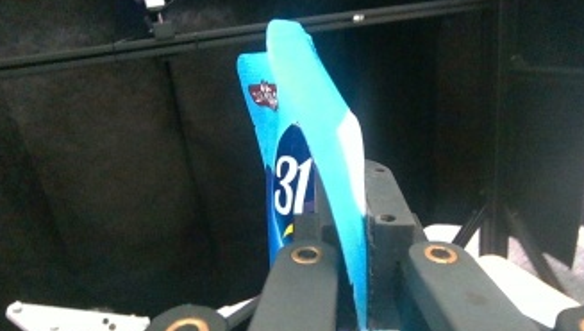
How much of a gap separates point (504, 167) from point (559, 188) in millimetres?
186

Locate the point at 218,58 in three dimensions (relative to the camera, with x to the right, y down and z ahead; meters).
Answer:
(-0.199, -0.295, 1.088)

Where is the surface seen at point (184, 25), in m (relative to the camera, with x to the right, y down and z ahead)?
(-0.279, -0.366, 1.040)

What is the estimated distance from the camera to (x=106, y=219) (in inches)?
43.17

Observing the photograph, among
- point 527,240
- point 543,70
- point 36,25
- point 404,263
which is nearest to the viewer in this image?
point 404,263

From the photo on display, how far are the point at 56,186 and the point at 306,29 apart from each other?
765 mm

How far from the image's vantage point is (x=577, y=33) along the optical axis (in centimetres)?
102.8

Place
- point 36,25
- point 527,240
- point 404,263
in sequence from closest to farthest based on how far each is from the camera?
point 404,263 < point 36,25 < point 527,240

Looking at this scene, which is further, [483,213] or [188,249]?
[483,213]

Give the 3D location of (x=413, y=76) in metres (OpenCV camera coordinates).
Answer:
(0.422, -0.309, 1.321)

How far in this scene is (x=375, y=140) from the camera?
134.4 centimetres

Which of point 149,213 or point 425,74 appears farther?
point 425,74

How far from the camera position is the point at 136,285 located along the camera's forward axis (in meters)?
1.170

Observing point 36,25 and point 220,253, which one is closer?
point 36,25

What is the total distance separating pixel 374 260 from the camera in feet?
0.251

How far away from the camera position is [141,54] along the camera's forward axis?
938mm

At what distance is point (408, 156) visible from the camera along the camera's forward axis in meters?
1.409

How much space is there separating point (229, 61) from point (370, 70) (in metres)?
0.461

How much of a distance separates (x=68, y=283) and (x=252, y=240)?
20.62 inches

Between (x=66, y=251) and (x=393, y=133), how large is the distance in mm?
1064

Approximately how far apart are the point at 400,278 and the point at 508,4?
1360mm

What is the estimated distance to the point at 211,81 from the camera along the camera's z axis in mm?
1102

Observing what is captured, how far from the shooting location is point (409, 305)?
0.233 ft
